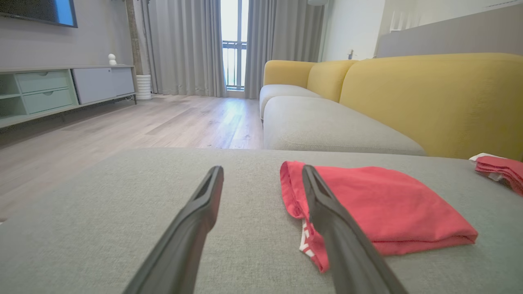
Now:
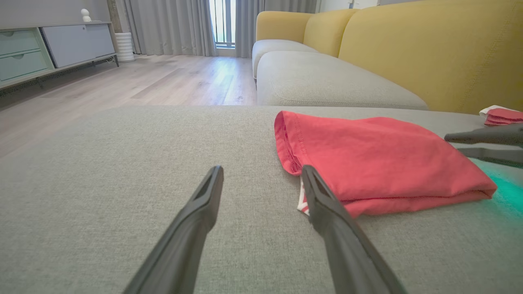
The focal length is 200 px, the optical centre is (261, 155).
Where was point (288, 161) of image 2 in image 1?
[292, 205]
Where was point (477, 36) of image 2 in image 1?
[464, 88]
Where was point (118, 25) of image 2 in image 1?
[139, 68]
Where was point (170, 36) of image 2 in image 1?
[185, 79]
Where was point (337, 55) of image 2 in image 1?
[338, 100]
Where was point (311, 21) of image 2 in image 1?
[313, 69]
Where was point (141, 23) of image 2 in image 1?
[161, 67]
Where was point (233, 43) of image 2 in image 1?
[242, 86]
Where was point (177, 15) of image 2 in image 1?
[194, 61]
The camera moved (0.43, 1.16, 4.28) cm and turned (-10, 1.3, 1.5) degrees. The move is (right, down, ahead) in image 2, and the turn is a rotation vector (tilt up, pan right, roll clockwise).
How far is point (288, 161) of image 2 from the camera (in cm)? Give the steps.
Match in image 1: (292, 205)
Lens distortion: small
With the camera's turn undone = (292, 205) rotated by (10, -1.3, -1.5) degrees = (287, 168)
Parallax in y = 168 - 161 = 7 px, too small to triangulate
Depth by eye ≈ 23.0 cm
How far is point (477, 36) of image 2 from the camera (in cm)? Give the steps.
Match in image 1: (464, 88)
Lens distortion: too large to triangulate
Depth by eye ≈ 53.7 cm
